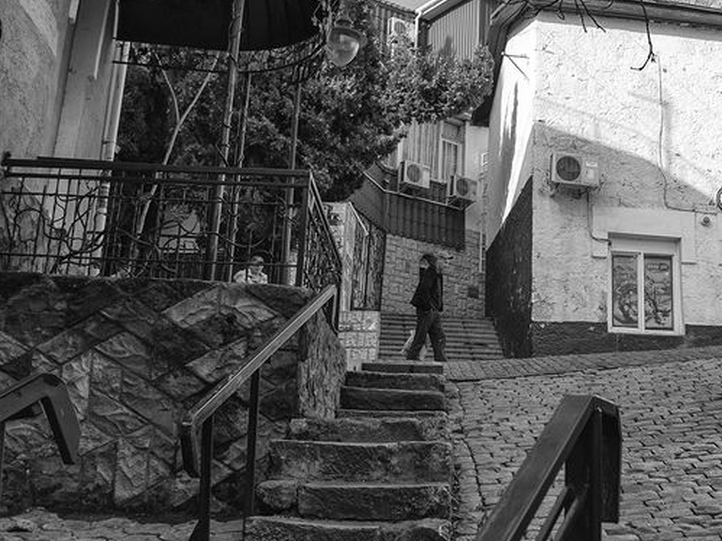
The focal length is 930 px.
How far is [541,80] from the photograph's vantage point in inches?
605

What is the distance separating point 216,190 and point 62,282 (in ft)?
5.05

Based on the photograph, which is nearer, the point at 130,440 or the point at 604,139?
the point at 130,440

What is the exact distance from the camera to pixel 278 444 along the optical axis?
570 cm

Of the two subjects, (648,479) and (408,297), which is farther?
(408,297)

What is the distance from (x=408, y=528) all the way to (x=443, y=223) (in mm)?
17330

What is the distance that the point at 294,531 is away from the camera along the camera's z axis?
16.0 feet

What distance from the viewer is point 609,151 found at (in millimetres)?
15197

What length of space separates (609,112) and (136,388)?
11061mm

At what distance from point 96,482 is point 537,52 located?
11444 millimetres

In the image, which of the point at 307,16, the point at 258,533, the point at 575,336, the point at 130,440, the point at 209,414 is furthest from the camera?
the point at 575,336

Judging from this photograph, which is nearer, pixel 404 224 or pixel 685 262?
pixel 685 262

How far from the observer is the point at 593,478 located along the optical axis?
221cm

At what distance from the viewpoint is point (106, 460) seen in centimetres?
630

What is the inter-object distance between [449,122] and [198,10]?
44.8 feet

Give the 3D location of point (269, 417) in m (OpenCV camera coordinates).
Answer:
(-0.61, 0.99, 6.42)

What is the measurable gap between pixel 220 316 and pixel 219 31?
4428 millimetres

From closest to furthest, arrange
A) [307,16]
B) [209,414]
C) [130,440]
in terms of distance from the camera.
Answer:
[209,414], [130,440], [307,16]

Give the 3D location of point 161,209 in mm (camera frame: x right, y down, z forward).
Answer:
(-1463, -456, 7072)

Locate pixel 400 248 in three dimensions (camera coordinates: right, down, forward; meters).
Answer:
(0.88, -0.50, 20.70)

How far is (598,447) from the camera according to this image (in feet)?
7.33

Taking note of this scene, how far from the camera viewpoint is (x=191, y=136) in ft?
47.8

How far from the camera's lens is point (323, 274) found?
27.0ft
